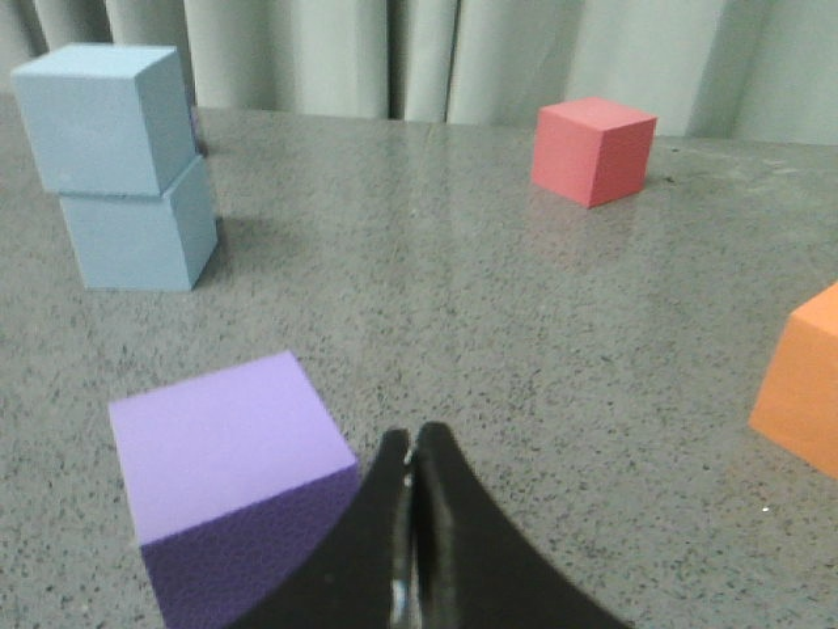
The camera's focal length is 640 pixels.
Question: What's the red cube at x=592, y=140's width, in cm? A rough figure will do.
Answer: Just about 8 cm.

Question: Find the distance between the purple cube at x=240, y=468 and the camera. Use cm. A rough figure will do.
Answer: About 19 cm.

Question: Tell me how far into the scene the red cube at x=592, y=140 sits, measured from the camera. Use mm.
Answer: I'd say 455 mm.

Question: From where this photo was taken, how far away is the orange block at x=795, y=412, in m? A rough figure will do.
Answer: 0.27 m or so.

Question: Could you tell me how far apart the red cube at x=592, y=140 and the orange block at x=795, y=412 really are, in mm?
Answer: Estimated: 244 mm.

